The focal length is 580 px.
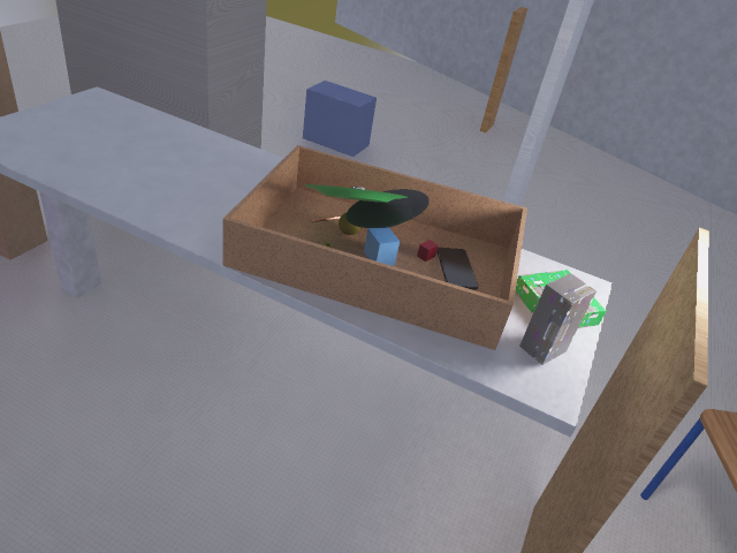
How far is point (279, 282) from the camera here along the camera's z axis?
1.230m

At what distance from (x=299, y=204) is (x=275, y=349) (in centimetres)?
102.4

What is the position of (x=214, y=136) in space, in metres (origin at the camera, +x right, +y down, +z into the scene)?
(-0.457, -0.416, 1.723)

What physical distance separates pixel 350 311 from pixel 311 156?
1.614 feet

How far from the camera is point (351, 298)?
119.8 cm

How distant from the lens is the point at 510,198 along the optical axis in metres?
2.428

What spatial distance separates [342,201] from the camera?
1533mm

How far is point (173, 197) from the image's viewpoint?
1.430 metres

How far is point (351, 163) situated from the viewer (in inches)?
57.60

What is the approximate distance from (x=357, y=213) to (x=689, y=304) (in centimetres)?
72.4

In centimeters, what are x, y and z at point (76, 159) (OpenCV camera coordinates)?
(-75.7, -30.3, 150.3)

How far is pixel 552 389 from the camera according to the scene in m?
1.102

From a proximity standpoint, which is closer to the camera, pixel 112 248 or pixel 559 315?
pixel 559 315

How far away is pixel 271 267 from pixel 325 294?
126 millimetres

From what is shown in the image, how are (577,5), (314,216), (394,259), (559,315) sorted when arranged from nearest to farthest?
(559,315), (394,259), (314,216), (577,5)

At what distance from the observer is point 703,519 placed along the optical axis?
2.032m

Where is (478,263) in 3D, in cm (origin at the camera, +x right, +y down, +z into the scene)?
(26.5, -3.2, 139.7)

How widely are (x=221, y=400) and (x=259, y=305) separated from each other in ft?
1.790

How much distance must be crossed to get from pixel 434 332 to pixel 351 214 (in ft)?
1.205

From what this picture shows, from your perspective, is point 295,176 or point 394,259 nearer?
point 394,259

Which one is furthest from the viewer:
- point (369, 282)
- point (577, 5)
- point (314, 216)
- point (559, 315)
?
point (577, 5)

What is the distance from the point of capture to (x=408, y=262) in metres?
1.357
